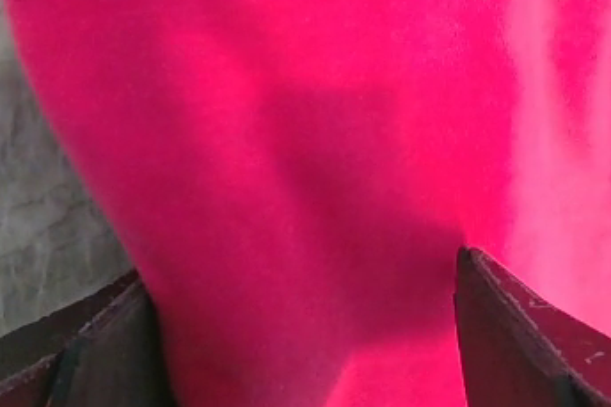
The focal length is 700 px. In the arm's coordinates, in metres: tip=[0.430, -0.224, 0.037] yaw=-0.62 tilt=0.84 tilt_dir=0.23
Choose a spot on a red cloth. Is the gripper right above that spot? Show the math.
Red cloth: pixel (357, 4)
Spot straight below the gripper: (325, 259)
Gap right in the picture ≈ 0.007 m
Gap up in the picture ≈ 0.053 m
Picture right, in the arm's axes = (cos(yaw), sin(yaw)) = (cos(-0.62), sin(-0.62)) = (0.814, -0.581)
Picture up, in the arm's axes = (-sin(yaw), cos(yaw)) = (0.581, 0.814)
Move = gap right * picture right + gap up * picture up = 0.007 * (0.814, -0.581) + 0.053 * (0.581, 0.814) = (0.036, 0.039) m
New position = tip + move = (0.430, -0.224) + (0.036, 0.039) = (0.466, -0.185) m
Distance to move = sqrt(0.036^2 + 0.039^2) = 0.053 m
Lined up (within 0.02 m)? 0.053 >= 0.02, so no
